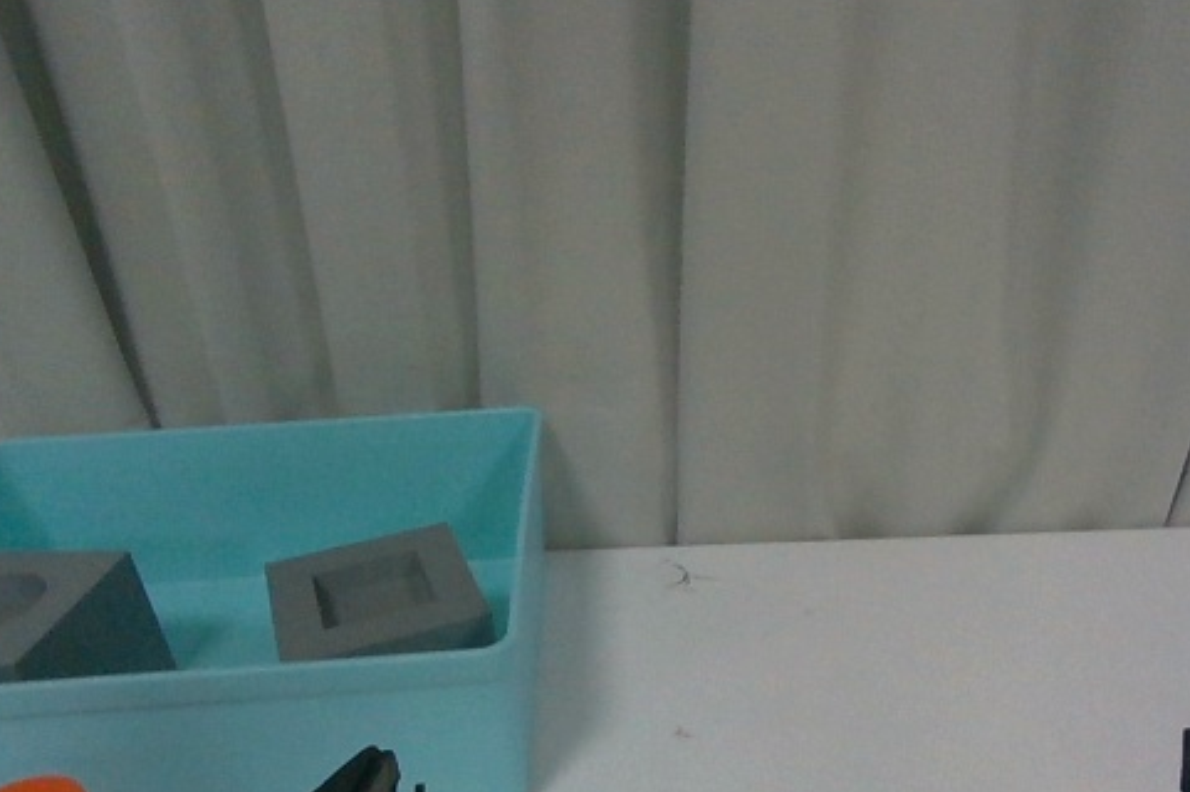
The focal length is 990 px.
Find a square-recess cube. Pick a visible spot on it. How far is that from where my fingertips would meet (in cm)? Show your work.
Where the fingertips would meet: at (755, 755), depth ~ 10.0 cm
Square-recess cube: at (397, 595), depth ~ 46.4 cm
Forward = object depth - fingertip depth = 46.4 - 10.0 = 36.4 cm
Right of the fingertips ~ -14.0 cm
Down from the fingertips ~ 0.6 cm
Straight-line distance = sqrt(forward**2 + right**2 + down**2) = sqrt(36.4**2 + (-14.0)**2 + 0.6**2) = 39.0 cm
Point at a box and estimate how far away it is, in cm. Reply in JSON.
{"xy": [194, 756], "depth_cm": 39.6}
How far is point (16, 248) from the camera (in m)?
0.51
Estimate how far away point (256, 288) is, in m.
0.53
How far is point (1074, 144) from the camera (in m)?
0.50
